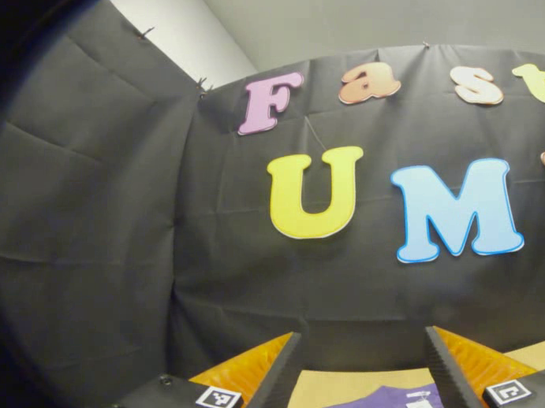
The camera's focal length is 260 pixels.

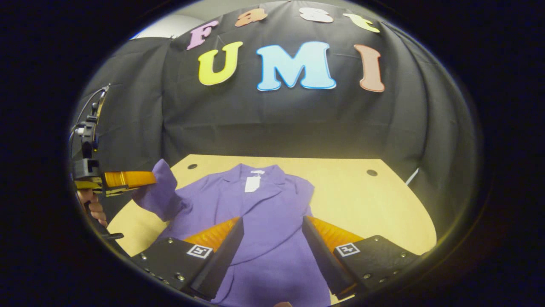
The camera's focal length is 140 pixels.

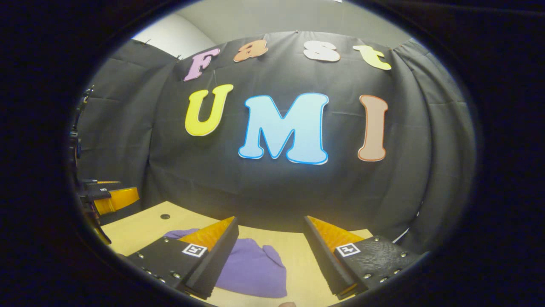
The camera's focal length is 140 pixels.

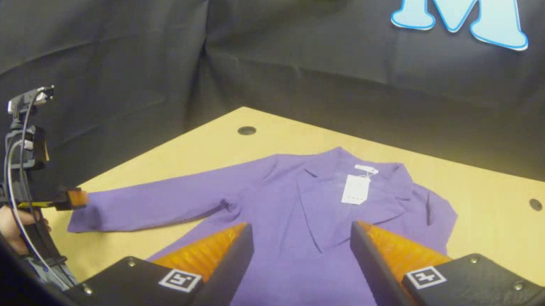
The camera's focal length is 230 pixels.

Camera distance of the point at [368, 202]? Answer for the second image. The point at [368, 202] appears at a camera distance of 32.2 cm.
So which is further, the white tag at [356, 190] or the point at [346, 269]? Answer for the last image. Between the white tag at [356, 190] and the point at [346, 269], the object deeper in the scene is the white tag at [356, 190].
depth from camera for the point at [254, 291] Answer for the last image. The depth of the point at [254, 291] is 22.9 cm.
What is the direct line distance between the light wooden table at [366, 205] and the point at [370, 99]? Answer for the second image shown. A straight line from the light wooden table at [366, 205] to the point at [370, 99] would be 50.8 cm long.
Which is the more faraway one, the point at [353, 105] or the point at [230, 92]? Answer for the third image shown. Looking at the point at [353, 105] and the point at [230, 92], the one further back is the point at [230, 92].
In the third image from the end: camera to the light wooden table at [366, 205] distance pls Seen from the camera, the light wooden table at [366, 205] lies at a depth of 31.6 cm.
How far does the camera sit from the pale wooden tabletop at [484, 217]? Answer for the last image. The z-distance from the camera to the pale wooden tabletop at [484, 217] is 27.8 cm.
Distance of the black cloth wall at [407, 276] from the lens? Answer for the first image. Seen from the camera, the black cloth wall at [407, 276] lies at a depth of 63.3 cm.
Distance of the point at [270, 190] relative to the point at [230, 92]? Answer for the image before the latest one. The Euclidean distance from the point at [230, 92] to the point at [270, 190] measures 53.2 cm.
